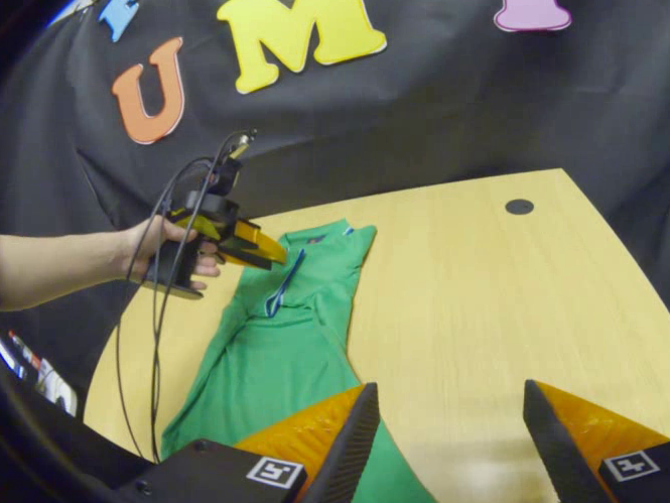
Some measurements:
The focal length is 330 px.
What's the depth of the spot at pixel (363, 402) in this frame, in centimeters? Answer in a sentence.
Its depth is about 13 cm.
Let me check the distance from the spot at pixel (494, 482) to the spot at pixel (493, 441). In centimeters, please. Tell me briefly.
Approximately 5 cm.
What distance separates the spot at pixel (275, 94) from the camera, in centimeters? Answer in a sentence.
It's roughly 62 cm from the lens.
